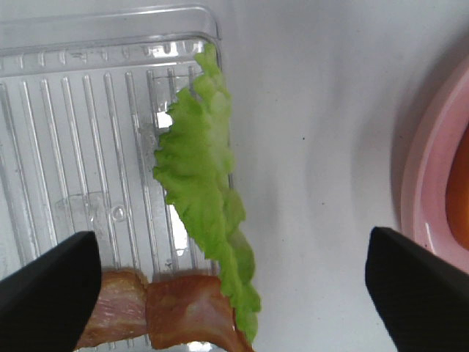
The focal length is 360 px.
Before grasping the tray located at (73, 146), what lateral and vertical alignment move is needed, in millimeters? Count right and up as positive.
-86, 9
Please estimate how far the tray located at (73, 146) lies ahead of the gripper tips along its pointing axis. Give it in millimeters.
88
